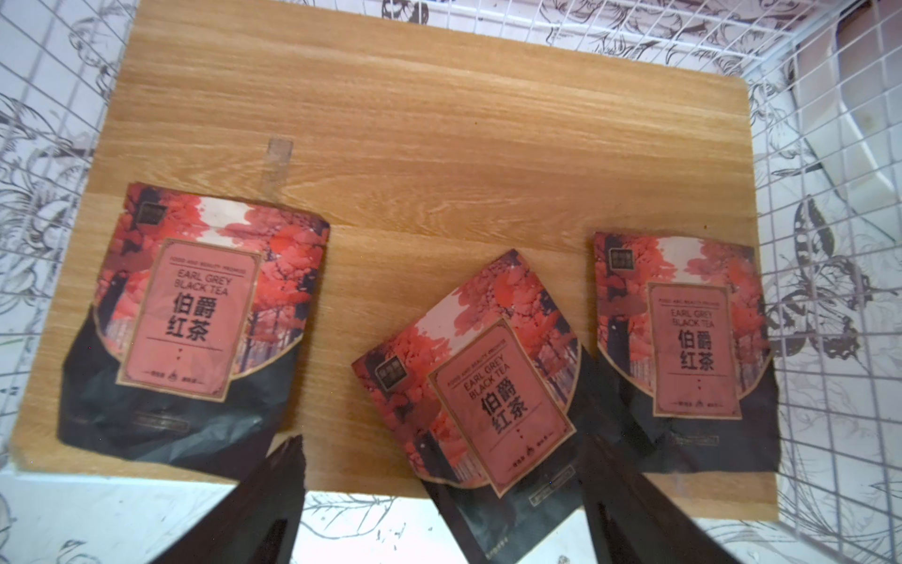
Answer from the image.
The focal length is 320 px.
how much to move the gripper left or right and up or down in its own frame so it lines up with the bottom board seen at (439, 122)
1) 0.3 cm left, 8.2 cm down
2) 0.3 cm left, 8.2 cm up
2
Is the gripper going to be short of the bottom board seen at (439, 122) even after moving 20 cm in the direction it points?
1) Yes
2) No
2
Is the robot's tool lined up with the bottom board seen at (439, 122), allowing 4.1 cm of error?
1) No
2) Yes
1
